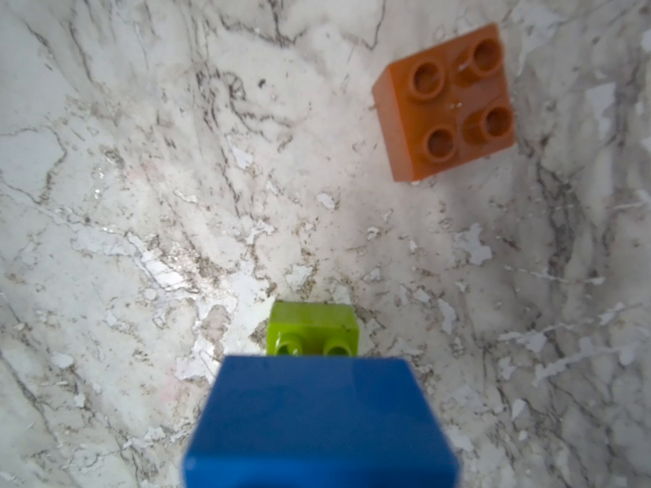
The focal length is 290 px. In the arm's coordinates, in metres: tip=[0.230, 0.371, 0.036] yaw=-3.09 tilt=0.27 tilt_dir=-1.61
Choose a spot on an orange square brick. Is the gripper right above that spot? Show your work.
Orange square brick: pixel (441, 92)
Going straight down, the gripper lands at: (300, 371)
Offset right in the picture ≈ 0.039 m
Offset up in the picture ≈ 0.095 m
Picture right, in the arm's axes = (cos(yaw), sin(yaw)) = (cos(-3.09), sin(-3.09)) = (-0.999, -0.052)
Picture up, in the arm's axes = (-sin(yaw), cos(yaw)) = (0.052, -0.999)
Move = offset right × picture right + offset up × picture up = 0.039 × (-0.999, -0.052) + 0.095 × (0.052, -0.999) = (-0.034, -0.097) m
Goal = tip + move = (0.230, 0.371) + (-0.034, -0.097) = (0.196, 0.274) m
Length of the move = √((-0.034)² + (-0.097)²) = 0.103 m
Lined up (within 0.02 m)? 0.103 ≥ 0.02, so no
